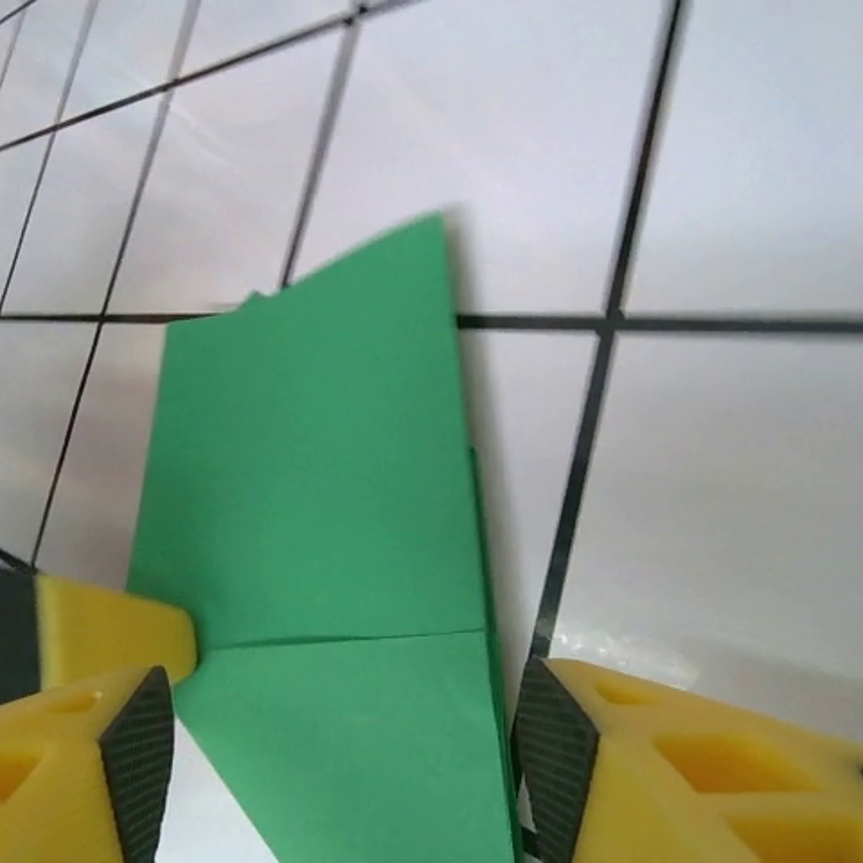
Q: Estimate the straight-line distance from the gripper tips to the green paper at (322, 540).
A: Roughly 8.0 centimeters.
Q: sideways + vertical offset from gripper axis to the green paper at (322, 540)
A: 0.4 centimeters to the left and 2.6 centimeters down.
